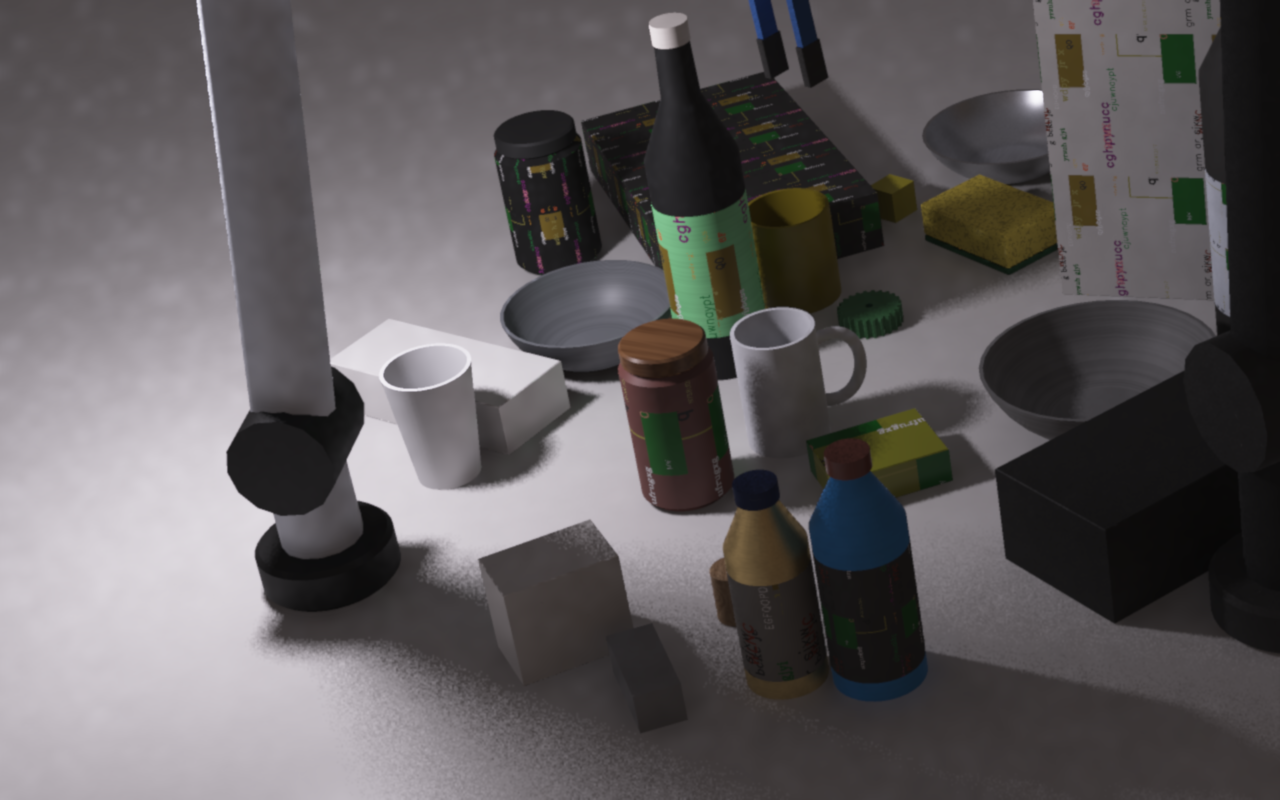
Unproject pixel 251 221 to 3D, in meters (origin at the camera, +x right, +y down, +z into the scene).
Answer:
(-0.268, -0.123, 1.900)

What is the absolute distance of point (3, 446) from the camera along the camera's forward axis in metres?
2.351

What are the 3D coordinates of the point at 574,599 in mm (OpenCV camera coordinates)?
(-45, 138, 1903)

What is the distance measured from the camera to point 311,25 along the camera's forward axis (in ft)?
10.134

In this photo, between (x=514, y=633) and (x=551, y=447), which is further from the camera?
(x=551, y=447)

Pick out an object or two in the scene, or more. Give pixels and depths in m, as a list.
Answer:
- bowl (585,311): 2.359 m
- box (1120,504): 1.852 m

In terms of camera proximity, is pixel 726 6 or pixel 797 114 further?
pixel 726 6

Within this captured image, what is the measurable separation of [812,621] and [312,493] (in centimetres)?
39.4

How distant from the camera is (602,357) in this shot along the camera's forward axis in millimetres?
2249

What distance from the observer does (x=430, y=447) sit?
2142mm

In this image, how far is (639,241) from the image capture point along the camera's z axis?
2.479 meters

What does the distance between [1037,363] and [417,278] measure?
0.629 metres

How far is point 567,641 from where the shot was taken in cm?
191.5

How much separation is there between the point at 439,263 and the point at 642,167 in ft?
0.673

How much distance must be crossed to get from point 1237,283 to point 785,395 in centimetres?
47.0

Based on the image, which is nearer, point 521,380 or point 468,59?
point 521,380

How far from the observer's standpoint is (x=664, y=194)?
7.115ft

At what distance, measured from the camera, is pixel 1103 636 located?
1.857m
